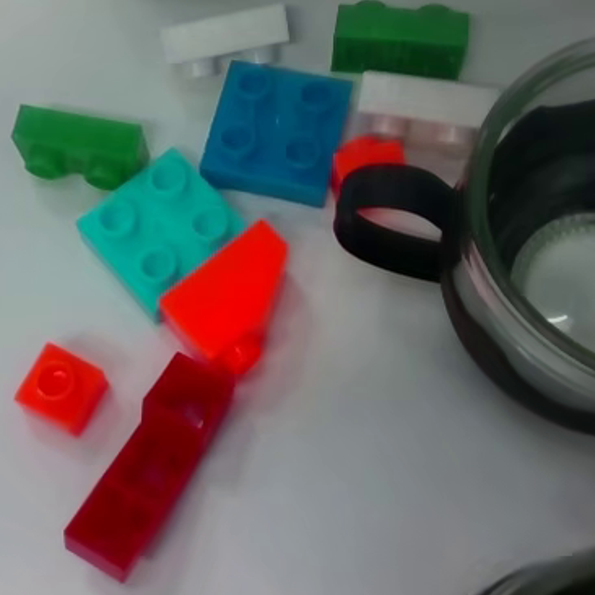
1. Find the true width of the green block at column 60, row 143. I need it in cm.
1.4 cm
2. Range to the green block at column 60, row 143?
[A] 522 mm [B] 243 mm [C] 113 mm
[B] 243 mm
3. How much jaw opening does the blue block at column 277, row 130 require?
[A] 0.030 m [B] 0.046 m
[A] 0.030 m
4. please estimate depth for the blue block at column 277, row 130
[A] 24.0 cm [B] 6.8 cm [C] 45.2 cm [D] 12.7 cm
[A] 24.0 cm
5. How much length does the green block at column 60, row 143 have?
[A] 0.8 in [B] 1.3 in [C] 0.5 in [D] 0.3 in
[B] 1.3 in
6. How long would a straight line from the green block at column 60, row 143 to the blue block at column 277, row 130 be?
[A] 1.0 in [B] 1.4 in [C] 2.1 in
[C] 2.1 in
